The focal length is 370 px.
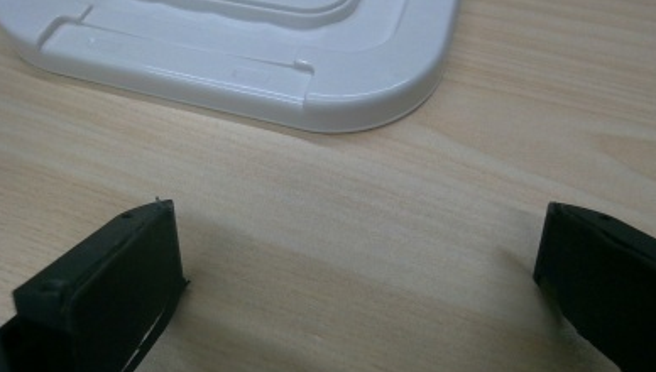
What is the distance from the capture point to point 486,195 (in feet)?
0.355

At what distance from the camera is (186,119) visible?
121 mm

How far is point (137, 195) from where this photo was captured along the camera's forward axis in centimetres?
10.8

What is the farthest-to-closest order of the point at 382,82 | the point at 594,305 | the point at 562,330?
the point at 382,82, the point at 562,330, the point at 594,305

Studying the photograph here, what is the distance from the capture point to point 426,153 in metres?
0.115

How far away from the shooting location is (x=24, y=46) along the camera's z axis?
125 millimetres

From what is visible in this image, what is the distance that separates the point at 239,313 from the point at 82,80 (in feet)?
0.334

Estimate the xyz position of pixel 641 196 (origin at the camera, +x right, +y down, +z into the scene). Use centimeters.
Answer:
(9.2, 0.3, 10.8)

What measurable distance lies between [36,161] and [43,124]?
1.5cm

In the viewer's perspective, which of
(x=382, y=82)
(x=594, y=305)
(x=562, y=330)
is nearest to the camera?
(x=594, y=305)

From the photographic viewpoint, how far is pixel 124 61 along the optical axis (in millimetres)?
119

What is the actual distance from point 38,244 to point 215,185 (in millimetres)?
51

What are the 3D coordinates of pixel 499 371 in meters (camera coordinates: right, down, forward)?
(0.041, 0.044, 0.087)

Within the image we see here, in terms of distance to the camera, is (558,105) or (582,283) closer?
(582,283)

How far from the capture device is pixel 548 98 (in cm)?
12.5

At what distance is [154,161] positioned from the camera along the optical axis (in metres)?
0.114

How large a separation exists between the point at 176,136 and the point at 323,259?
2.46 inches

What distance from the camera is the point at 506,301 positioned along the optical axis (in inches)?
3.71

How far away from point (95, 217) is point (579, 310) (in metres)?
0.123

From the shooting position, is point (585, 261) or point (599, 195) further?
point (599, 195)

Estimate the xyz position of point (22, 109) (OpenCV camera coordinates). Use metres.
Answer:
(-0.104, -0.026, 0.123)

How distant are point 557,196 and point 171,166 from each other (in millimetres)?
116
